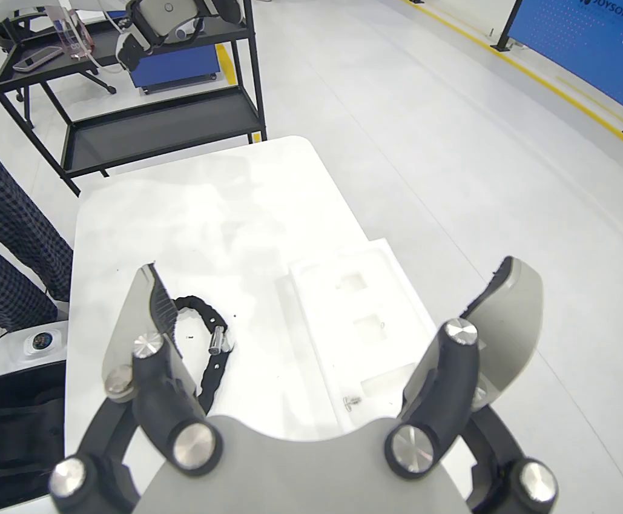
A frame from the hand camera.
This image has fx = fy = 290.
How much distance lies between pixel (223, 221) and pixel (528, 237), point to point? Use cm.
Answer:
146.0 centimetres.
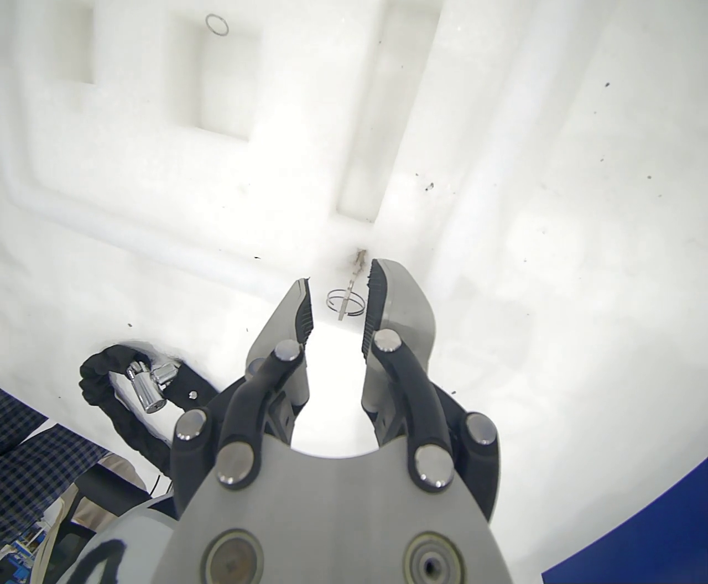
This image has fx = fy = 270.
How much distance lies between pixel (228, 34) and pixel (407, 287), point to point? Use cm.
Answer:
13.6 centimetres.
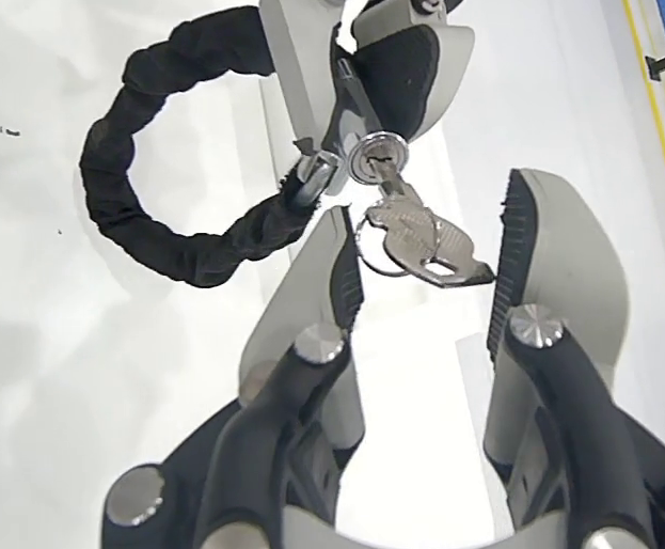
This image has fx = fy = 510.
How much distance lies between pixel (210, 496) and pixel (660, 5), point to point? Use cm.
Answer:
324.5 centimetres.
